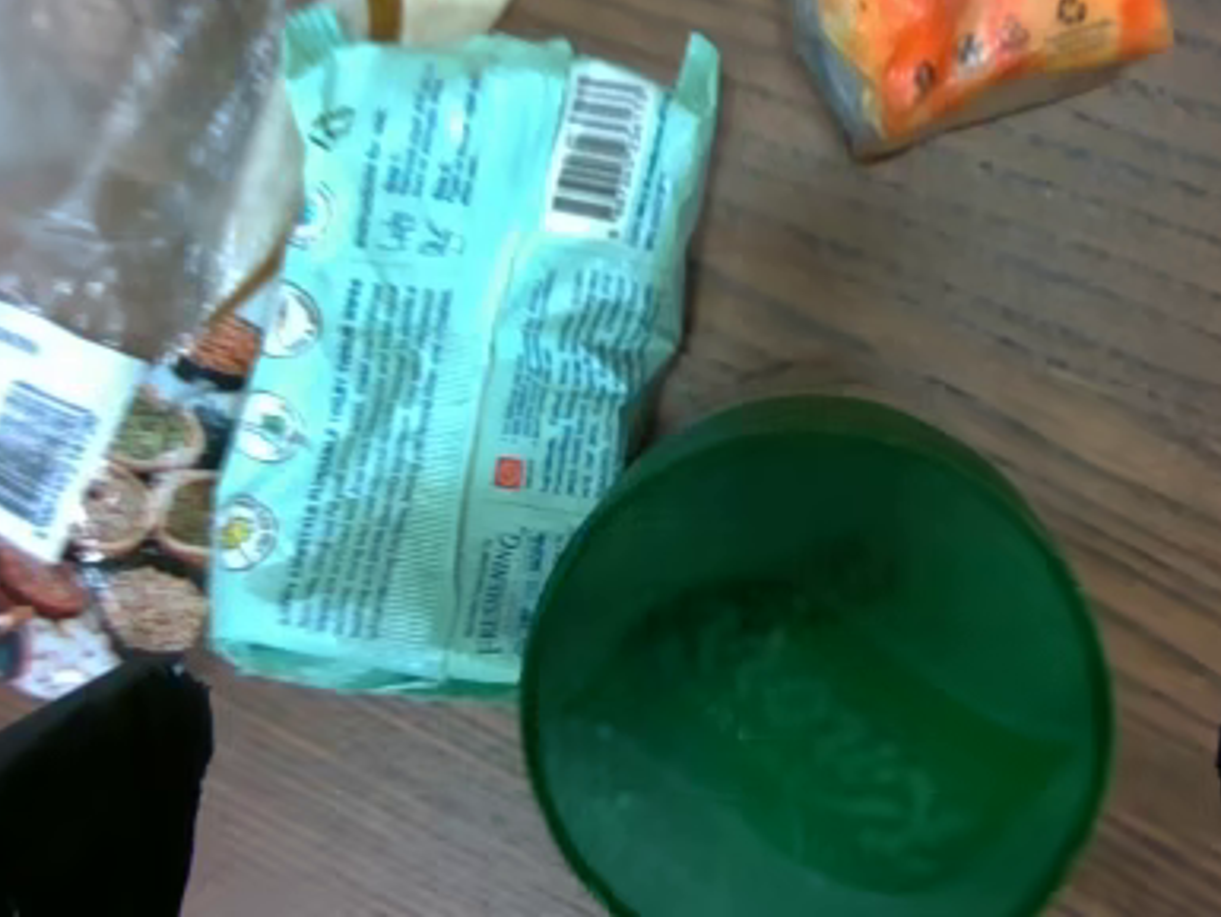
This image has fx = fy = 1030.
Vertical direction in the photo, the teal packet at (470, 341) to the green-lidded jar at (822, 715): down.
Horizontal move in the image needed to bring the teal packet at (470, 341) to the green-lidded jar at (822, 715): right.
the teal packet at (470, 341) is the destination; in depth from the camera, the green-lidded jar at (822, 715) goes farther
